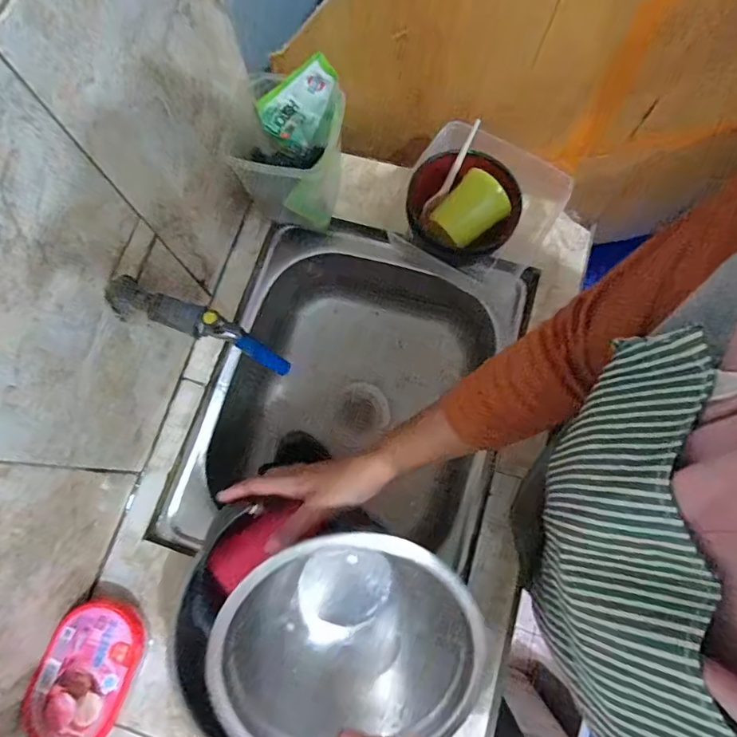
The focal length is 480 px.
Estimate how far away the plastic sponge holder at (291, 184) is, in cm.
62.9
